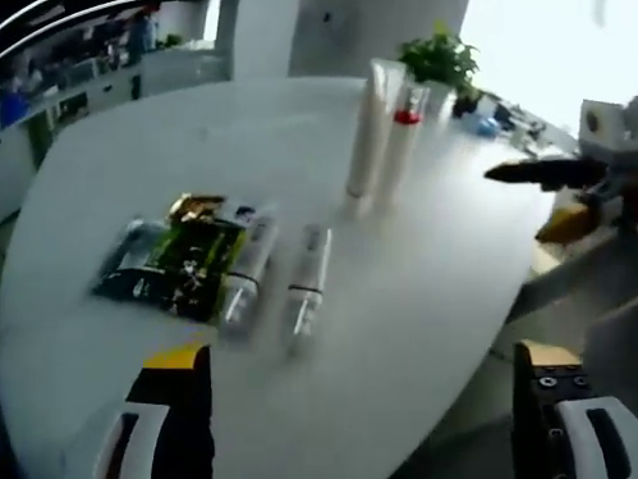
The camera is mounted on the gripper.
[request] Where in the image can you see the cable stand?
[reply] I can't spot any cable stand.
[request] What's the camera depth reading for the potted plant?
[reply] Looks like 31 in.
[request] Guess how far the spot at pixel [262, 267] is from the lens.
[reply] It's roughly 9 in from the lens.
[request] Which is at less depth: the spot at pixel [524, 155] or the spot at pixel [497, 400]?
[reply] Closer: the spot at pixel [497, 400]
